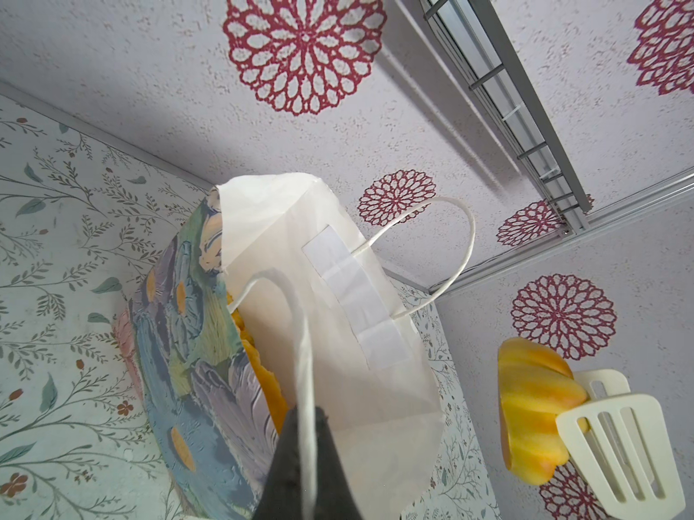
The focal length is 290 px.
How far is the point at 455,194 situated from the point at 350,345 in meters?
0.513

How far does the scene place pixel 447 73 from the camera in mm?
453

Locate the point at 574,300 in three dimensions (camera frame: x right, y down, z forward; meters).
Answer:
(0.574, 0.097, 0.843)

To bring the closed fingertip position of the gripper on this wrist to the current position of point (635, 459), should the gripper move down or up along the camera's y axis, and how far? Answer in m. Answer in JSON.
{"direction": "down", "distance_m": 0.062}

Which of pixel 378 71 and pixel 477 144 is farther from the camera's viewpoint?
pixel 477 144

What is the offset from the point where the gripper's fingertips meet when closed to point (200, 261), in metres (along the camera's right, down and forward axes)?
(-0.062, -0.049, 0.048)

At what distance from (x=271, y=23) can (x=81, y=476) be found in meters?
0.505

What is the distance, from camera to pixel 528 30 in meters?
0.421

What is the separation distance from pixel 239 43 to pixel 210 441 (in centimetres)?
41.6

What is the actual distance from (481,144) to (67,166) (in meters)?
0.666

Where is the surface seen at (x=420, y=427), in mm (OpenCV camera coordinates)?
(53, 119, 231)

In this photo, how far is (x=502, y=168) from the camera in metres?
0.644

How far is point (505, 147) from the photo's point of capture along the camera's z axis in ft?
1.958

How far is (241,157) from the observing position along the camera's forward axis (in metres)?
0.497

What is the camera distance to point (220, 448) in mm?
155

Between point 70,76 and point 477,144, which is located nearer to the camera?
point 70,76

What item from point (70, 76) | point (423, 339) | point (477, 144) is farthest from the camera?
point (423, 339)

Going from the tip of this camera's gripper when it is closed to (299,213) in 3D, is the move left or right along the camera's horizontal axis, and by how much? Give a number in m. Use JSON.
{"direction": "left", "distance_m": 0.031}

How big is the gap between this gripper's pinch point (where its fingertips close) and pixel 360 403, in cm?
19.1

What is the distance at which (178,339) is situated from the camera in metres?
0.163

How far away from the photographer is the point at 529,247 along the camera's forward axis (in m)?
0.934

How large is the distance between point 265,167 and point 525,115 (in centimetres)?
43.0

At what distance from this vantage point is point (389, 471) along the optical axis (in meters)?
0.203

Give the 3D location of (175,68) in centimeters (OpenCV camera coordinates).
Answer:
(-23.2, -24.3, 36.2)

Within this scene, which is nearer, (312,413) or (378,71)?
(312,413)

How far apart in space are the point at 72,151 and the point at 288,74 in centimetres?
31.3

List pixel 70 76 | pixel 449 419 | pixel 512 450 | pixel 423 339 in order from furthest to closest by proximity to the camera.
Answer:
pixel 423 339, pixel 449 419, pixel 70 76, pixel 512 450
